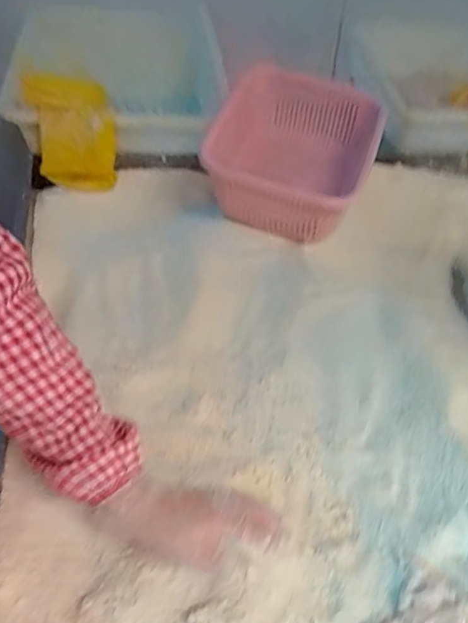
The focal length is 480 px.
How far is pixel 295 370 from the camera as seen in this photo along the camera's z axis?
0.581 m

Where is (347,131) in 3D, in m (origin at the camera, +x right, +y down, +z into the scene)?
(0.153, -0.211, 0.692)

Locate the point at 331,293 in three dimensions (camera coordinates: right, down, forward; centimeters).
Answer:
(12.6, -1.0, 61.7)

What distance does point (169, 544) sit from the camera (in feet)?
1.316

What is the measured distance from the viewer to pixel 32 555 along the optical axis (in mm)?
402

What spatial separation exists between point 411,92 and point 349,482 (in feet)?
1.949

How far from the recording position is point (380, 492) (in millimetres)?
457

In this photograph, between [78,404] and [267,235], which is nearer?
[78,404]

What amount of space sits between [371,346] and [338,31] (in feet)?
1.801

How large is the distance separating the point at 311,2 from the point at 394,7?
0.537 ft

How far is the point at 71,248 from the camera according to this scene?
74.2cm

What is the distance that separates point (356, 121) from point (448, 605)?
0.581 m

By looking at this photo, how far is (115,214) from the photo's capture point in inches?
29.79

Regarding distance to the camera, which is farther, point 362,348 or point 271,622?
point 362,348

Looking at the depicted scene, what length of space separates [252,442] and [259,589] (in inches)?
6.95

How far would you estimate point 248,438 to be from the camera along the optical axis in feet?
1.711

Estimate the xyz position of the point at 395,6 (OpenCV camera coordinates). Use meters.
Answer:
(0.217, -0.368, 0.736)

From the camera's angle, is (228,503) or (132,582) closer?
(132,582)

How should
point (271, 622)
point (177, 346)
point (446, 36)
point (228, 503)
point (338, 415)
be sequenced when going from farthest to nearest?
point (446, 36)
point (177, 346)
point (338, 415)
point (228, 503)
point (271, 622)

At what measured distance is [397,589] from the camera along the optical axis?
1.224ft

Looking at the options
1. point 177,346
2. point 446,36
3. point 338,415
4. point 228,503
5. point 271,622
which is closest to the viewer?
point 271,622

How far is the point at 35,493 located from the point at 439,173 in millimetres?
687

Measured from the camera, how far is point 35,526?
0.424 metres
